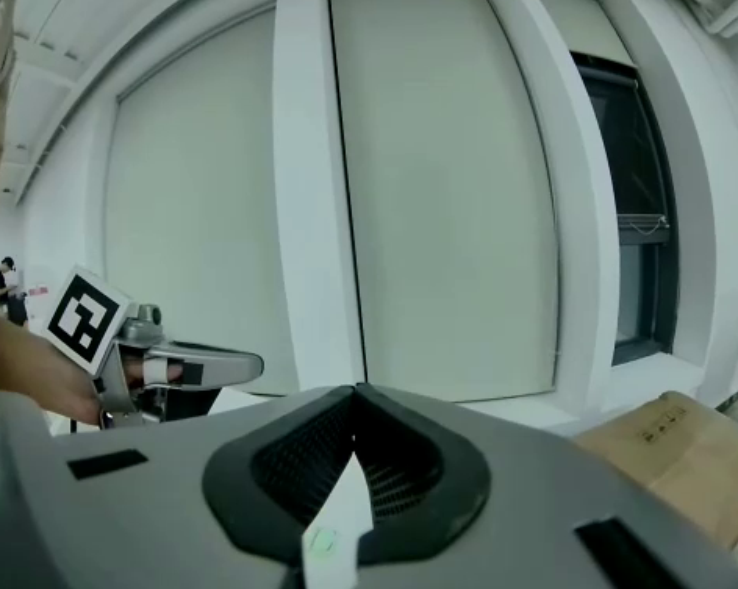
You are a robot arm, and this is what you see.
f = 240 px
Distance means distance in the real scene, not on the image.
> The spot at (235, 214) and the spot at (396, 127): distance?
77 cm
> Give an estimate of the distance between the spot at (541, 324) and the spot at (424, 311).
46 cm
> Please determine whether the spot at (285, 267) is closer to the camera than the spot at (424, 311). Write 1 for yes and 0 for no.
1
